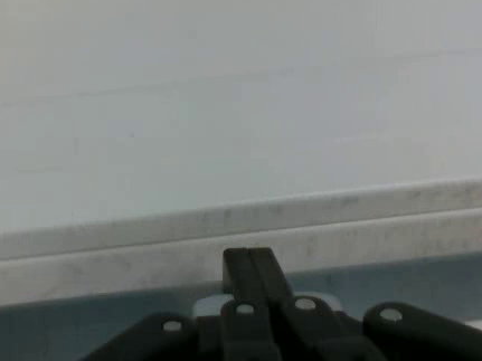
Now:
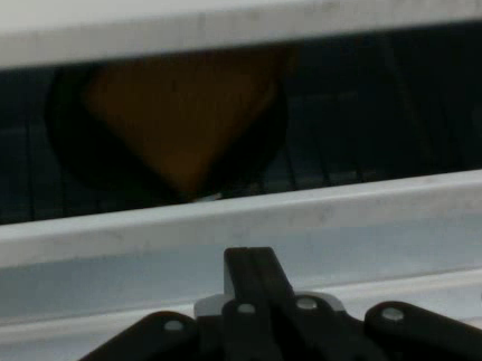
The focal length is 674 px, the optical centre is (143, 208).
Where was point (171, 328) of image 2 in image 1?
on the gripper
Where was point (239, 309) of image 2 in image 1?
on the gripper
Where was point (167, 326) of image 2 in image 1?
on the gripper
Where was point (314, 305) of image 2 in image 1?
on the gripper
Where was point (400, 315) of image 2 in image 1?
on the gripper
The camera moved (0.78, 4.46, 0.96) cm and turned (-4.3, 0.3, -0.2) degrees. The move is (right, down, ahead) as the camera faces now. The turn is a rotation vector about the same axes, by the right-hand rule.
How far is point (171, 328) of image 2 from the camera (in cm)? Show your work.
In image 1: it moves with the camera, so can't triangulate
Depth by eye ≈ 14.0 cm
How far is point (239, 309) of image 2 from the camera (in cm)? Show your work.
In image 1: it moves with the camera, so can't triangulate
Depth by eye ≈ 14.7 cm
